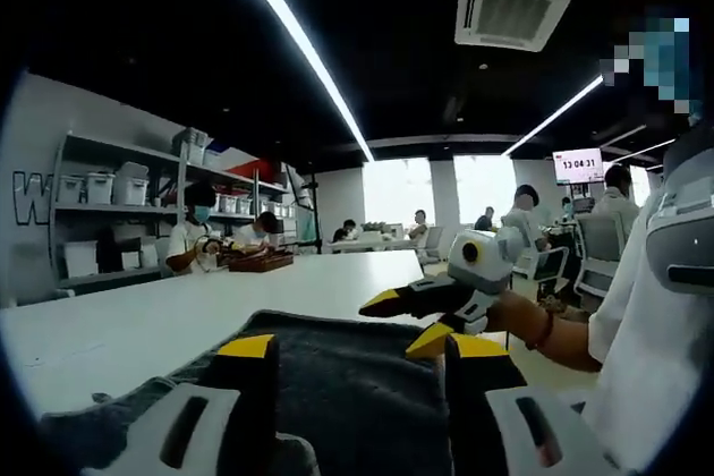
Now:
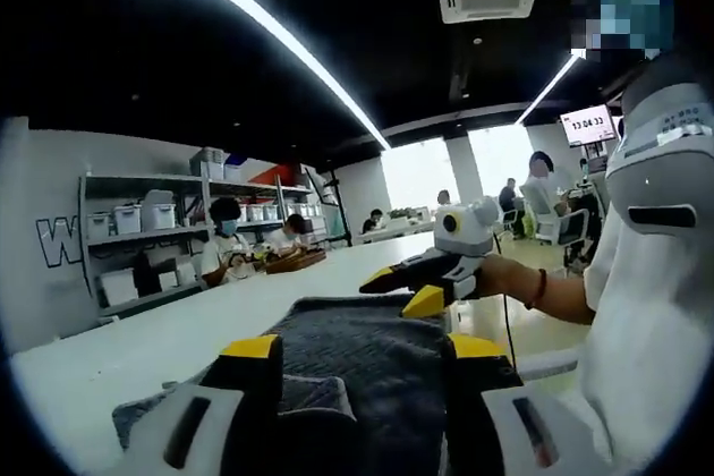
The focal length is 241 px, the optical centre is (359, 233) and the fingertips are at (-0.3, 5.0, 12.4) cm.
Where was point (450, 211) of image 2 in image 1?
[471, 239]
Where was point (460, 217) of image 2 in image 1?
[482, 247]
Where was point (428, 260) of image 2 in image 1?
[439, 287]
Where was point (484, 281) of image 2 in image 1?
[493, 318]
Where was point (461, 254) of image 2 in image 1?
[476, 288]
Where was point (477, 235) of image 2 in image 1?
[498, 270]
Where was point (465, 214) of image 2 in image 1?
[488, 245]
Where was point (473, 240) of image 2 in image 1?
[493, 276]
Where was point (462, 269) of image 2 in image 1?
[476, 306]
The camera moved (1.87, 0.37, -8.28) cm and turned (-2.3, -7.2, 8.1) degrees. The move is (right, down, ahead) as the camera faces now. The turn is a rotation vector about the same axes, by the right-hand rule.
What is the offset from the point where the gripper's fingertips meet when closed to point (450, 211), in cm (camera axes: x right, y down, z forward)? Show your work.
Same point in image 1: (471, 239)
Lens distortion: small
With the camera's turn undone = (471, 239) rotated by (2.3, 7.2, -8.1) degrees = (509, 210)
Parallax in x = 509 - 450 = 59 px
Pixels from centre = 509 - 359 = 150 px
Depth = (focal length * move right - pixels from centre * move ahead) / parallax = (241 * 1.87 - 150 * (-8.28)) / 59 = (450.67 - (-1242)) / 59 = 1692.67 / 59 = 28.7 cm
Right of the camera ≈ 11.4 cm
Down from the camera ≈ -2.7 cm
Offset = (right, down, depth) - fingertips = (11.4, -2.7, 28.7) - (-0.3, 5.0, 12.4) = (11.7, -7.7, 16.3) cm
Would the fingertips close on that exact spot? no
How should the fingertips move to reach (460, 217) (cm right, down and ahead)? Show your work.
Same point in image 1: (482, 247)
Lens distortion: small
With the camera's turn undone = (482, 247) rotated by (2.3, 7.2, -8.1) degrees = (523, 217)
Parallax in x = 523 - 460 = 63 px
Pixels from centre = 523 - 359 = 164 px
Depth = (focal length * move right - pixels from centre * move ahead) / parallax = (241 * 1.87 - 164 * (-8.28)) / 63 = (450.67 - (-1357.92)) / 63 = 1808.59 / 63 = 28.7 cm
Right of the camera ≈ 12.8 cm
Down from the camera ≈ -2.0 cm
Offset = (right, down, depth) - fingertips = (12.8, -2.0, 28.7) - (-0.3, 5.0, 12.4) = (13.1, -7.0, 16.3) cm
Would the fingertips close on that exact spot? no
